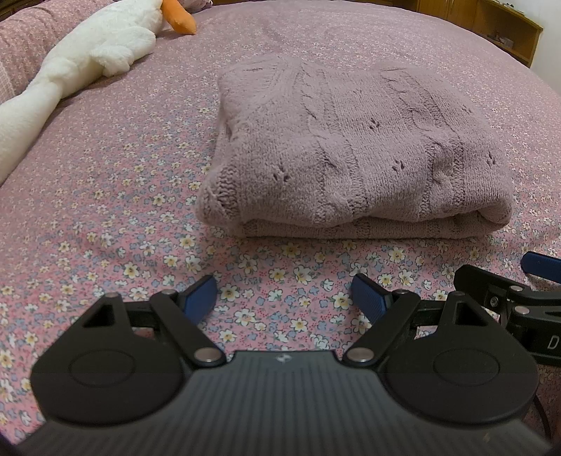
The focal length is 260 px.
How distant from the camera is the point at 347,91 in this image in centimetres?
18.5

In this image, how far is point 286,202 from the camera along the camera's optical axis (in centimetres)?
13.1

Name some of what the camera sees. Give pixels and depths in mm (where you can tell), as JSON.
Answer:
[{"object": "pink floral bedsheet", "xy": [105, 211], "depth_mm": 183}, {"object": "folded mauve cable-knit sweater", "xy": [350, 151]}]

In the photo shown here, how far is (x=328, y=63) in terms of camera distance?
354 mm

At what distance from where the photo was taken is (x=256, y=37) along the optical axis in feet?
1.586

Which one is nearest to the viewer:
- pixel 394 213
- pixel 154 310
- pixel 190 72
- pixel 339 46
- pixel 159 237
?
pixel 154 310

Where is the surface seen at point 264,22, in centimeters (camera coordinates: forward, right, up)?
(58.6, -5.7, 55.0)

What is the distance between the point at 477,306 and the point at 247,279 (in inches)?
4.80

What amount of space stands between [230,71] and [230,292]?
0.518 feet

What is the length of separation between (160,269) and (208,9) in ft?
5.005

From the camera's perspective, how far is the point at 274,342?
12.5 cm

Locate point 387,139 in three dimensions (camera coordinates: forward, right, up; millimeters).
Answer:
(148, 64, 48)

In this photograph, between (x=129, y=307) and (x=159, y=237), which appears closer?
(x=129, y=307)

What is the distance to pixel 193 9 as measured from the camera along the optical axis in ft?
3.315

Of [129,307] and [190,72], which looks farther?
[190,72]

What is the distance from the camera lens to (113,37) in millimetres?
389

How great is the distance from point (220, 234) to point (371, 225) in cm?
9.8

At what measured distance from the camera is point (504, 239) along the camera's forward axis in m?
0.157
